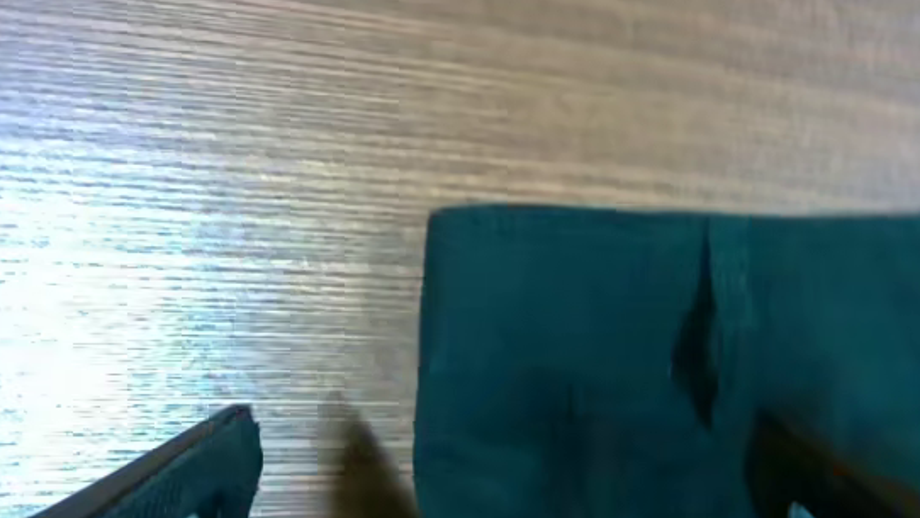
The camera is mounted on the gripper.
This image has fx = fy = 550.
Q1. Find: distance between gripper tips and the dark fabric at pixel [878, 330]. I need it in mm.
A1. 129 mm

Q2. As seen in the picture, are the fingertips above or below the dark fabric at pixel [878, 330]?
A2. below

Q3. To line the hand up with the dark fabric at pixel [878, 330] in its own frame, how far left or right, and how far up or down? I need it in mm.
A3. 110 mm to the right; 24 mm down

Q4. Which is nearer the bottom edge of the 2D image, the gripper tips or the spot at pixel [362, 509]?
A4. the spot at pixel [362, 509]

